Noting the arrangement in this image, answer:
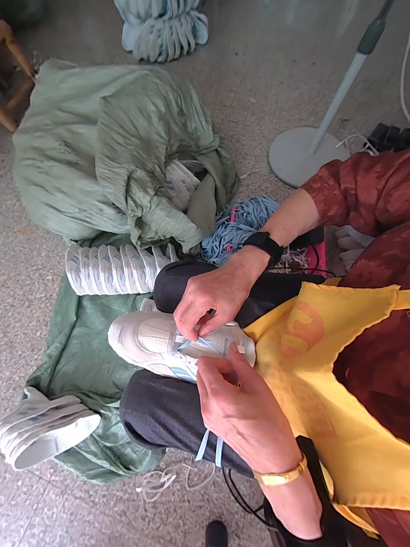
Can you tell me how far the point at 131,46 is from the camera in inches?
47.24

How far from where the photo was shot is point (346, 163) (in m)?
0.303

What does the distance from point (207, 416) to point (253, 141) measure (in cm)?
140.9

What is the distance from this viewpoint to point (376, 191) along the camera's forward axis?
262mm

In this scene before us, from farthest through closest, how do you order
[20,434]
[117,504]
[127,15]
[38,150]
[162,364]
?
[127,15] → [38,150] → [117,504] → [20,434] → [162,364]

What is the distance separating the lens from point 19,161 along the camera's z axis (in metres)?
0.758

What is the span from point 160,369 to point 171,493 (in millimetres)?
609

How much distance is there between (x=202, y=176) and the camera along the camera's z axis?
1014 mm

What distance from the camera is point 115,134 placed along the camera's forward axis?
0.676 m

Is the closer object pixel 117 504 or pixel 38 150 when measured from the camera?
pixel 117 504

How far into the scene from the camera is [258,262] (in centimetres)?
30.1

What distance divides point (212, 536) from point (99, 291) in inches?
32.14

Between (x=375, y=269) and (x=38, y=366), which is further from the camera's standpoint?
(x=38, y=366)

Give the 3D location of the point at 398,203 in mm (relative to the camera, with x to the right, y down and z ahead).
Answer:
(225, -81, 238)

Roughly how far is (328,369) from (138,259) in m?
0.700

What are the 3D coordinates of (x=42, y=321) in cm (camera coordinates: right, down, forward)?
(-66.0, 19.8, 82.8)

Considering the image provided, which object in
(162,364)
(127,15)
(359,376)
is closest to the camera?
(359,376)

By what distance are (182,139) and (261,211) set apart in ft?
1.380

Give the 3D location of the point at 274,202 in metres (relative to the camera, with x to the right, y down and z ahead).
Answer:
(0.275, -0.279, 0.811)

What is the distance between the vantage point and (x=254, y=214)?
0.807 m

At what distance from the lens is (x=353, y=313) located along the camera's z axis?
233 millimetres

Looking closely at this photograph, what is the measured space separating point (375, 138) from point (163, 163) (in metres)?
1.350

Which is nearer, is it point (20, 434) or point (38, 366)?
point (20, 434)
